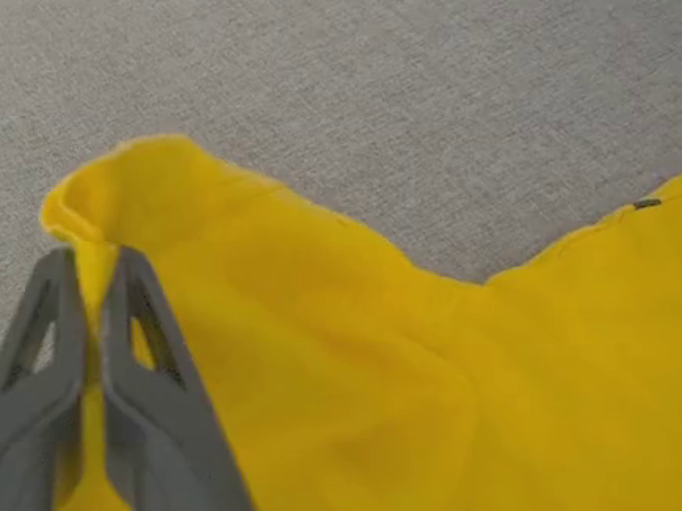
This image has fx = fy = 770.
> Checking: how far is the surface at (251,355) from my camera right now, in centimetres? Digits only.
18.0
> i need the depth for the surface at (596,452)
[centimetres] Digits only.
21.9
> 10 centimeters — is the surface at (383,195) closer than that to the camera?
no
